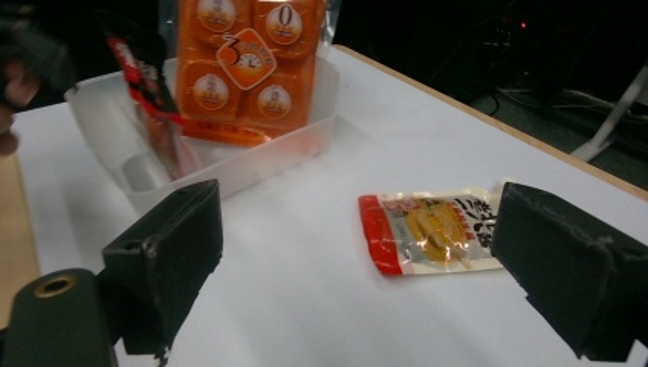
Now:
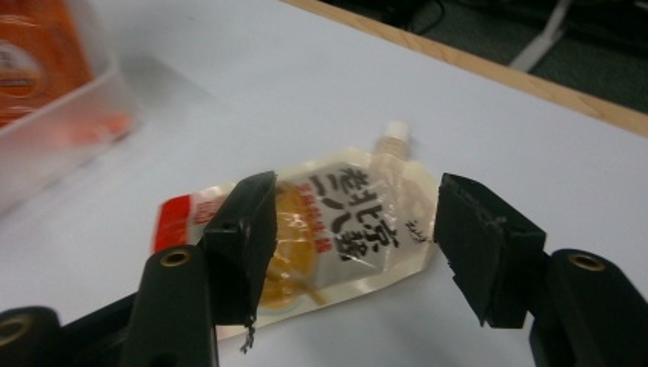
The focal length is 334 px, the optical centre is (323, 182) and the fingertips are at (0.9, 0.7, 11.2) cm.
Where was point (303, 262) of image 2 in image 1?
[459, 242]
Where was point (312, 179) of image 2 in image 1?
[456, 200]
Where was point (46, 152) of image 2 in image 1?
[288, 153]
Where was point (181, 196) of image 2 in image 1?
[370, 195]
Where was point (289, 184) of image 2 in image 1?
[442, 200]
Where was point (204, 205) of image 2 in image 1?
[386, 202]
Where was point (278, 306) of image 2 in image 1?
[443, 264]
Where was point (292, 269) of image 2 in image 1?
[452, 245]
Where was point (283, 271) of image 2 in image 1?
[447, 245]
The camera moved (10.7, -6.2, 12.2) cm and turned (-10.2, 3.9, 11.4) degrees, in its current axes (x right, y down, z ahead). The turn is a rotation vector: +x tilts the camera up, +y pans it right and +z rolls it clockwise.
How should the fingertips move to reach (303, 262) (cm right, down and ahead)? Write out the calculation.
Match in image 1: (459, 242)
Lens distortion: small
With the camera's turn undone = (459, 242) rotated by (10.2, -3.9, -11.4) degrees = (435, 157)
Shift in x = 435 - 303 = 132 px
Pixels from centre = 435 - 323 = 112 px
Depth = (focal length × move right - pixels from centre × move ahead) / shift = (334 × 10.7 - 112 × 12.2) / 132 = (3573.8 - 1366.4) / 132 = 2207.4 / 132 = 16.7 cm
Right of the camera = (x - centre x) × depth / focal length = (303 - 323) × 16.7 / 334 = -1.0 cm
Down from the camera = (y - centre y) × depth / focal length = (262 - 182) × 16.7 / 334 = 4.0 cm
From the fingertips = (right, down, depth) - fingertips = (-1.0, 4.0, 16.7) - (0.9, 0.7, 11.2) = (-1.9, 3.3, 5.5) cm
Between the fingers? no
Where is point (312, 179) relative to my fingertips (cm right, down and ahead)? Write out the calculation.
Match in image 1: (456, 200)
Lens distortion: small
With the camera's turn undone = (456, 200) rotated by (10.2, -3.9, -11.4) degrees = (427, 117)
Shift in x = 427 - 312 = 115 px
Pixels from centre = 427 - 323 = 104 px
Depth = (focal length × move right - pixels from centre × move ahead) / shift = (334 × 10.7 - 104 × 12.2) / 115 = (3573.8 - 1268.8) / 115 = 2305 / 115 = 20.0 cm
Right of the camera = (x - centre x) × depth / focal length = (312 - 323) × 20.0 / 334 = -0.7 cm
Down from the camera = (y - centre y) × depth / focal length = (179 - 182) × 20.0 / 334 = -0.2 cm
From the fingertips = (right, down, depth) - fingertips = (-0.7, -0.2, 20.0) - (0.9, 0.7, 11.2) = (-1.6, -0.9, 8.8) cm
Between the fingers? no
